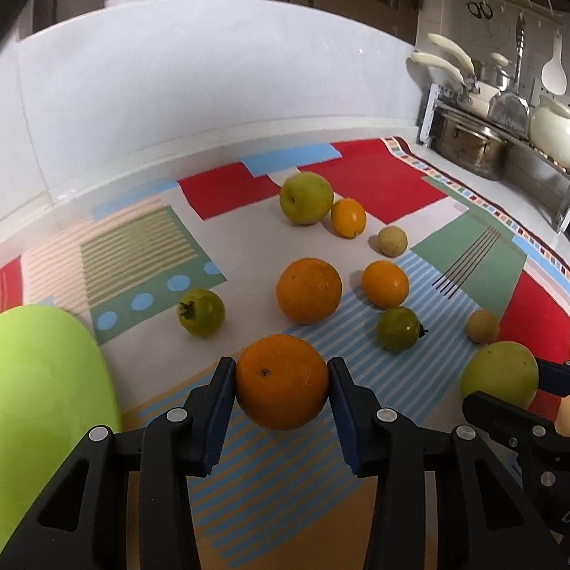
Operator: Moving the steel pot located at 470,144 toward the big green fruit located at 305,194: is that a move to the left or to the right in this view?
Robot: Left.
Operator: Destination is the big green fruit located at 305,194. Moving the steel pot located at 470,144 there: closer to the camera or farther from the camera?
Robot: Closer.
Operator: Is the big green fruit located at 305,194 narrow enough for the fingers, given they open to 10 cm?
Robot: Yes.
